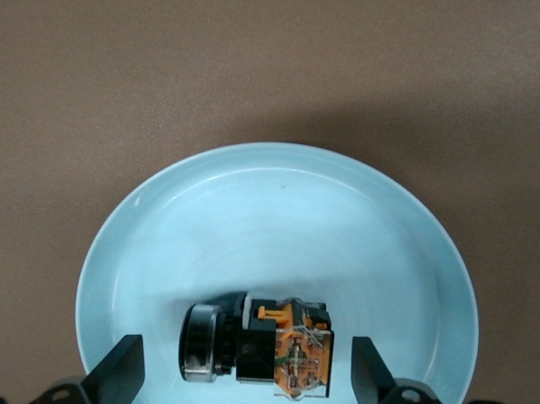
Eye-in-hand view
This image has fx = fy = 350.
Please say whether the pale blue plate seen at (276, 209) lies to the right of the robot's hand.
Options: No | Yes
Yes
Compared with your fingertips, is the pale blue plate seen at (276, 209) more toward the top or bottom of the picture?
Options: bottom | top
top
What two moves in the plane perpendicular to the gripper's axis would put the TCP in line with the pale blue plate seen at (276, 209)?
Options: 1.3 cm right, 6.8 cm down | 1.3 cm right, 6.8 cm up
1.3 cm right, 6.8 cm up
